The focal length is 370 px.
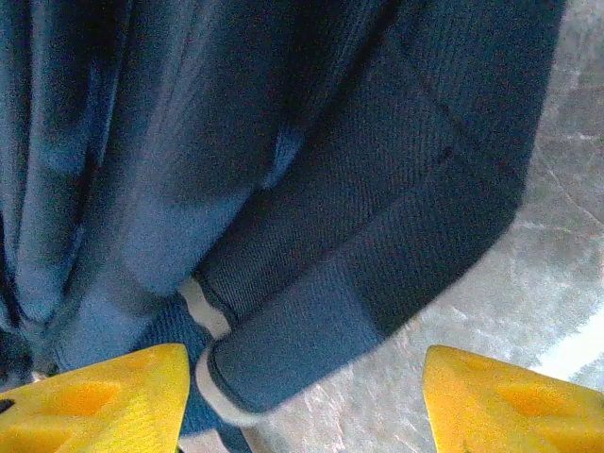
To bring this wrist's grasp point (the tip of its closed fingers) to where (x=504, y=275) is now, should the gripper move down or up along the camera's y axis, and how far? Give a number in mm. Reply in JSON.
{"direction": "up", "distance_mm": 18}

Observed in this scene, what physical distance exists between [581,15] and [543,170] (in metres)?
0.04

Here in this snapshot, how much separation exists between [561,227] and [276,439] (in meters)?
0.20

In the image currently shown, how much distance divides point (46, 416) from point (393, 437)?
0.15 m

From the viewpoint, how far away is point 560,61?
0.09 metres

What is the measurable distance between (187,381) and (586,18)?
0.13 m

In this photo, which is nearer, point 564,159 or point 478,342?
point 564,159

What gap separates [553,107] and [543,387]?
7.1cm

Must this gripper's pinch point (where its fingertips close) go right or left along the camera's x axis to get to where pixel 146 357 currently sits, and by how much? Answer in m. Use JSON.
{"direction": "left", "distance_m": 0.036}

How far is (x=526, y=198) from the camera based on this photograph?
4.24 inches

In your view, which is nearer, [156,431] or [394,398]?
[156,431]

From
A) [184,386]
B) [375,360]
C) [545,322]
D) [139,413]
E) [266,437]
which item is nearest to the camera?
[139,413]

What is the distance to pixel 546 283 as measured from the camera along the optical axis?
0.11 metres

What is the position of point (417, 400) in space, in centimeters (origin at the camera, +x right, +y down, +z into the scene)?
(4.7, 7.5, 15.6)

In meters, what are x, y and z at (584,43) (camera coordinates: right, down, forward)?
(0.068, -0.044, 0.089)

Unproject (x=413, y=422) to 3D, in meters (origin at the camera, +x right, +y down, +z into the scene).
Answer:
(0.048, 0.088, 0.161)

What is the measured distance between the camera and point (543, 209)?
106 millimetres

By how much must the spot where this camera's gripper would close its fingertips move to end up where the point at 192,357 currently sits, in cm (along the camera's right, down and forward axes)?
(-3.9, 1.0, 3.2)

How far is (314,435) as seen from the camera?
20.5 centimetres

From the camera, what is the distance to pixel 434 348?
3.44 inches

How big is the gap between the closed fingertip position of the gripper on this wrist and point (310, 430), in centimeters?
13.9

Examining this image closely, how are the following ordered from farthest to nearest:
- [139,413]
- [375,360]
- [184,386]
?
1. [375,360]
2. [184,386]
3. [139,413]

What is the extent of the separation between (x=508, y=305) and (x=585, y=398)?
0.191 feet

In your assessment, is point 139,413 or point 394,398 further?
point 394,398

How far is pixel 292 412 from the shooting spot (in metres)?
0.21

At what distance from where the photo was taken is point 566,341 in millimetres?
115

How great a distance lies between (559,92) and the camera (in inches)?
3.74
